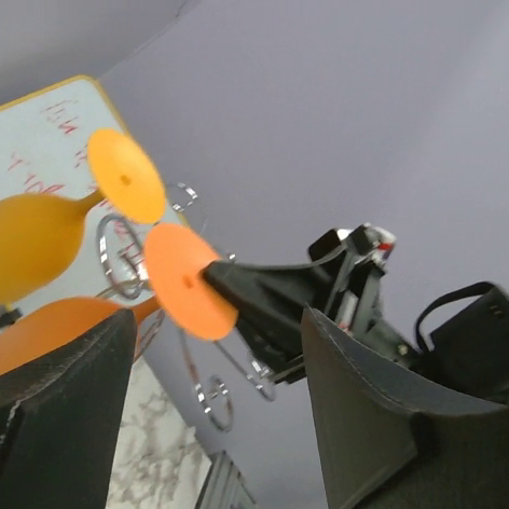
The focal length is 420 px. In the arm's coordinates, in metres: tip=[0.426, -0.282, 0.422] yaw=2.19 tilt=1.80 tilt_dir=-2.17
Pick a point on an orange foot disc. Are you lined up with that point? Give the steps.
Orange foot disc: at (175, 252)
Spot straight below the gripper: left of the image
Offset right in the image ≈ 0.002 m
Offset up in the image ≈ 0.104 m
Image right, in the arm's axes = (cos(yaw), sin(yaw)) = (cos(2.19), sin(2.19)) = (-0.580, 0.814)
Image up, in the arm's axes = (-sin(yaw), cos(yaw)) = (-0.814, -0.580)
Move = offset right * image right + offset up * image up = 0.002 * (-0.580, 0.814) + 0.104 * (-0.814, -0.580) = (-0.086, -0.059) m
New position = tip + move = (0.426, -0.282) + (-0.086, -0.059) = (0.340, -0.341) m
Length of the move = sqrt((-0.086)^2 + (-0.059)^2) = 0.104 m
Lined up (within 0.02 m)? 0.104 >= 0.02, so no
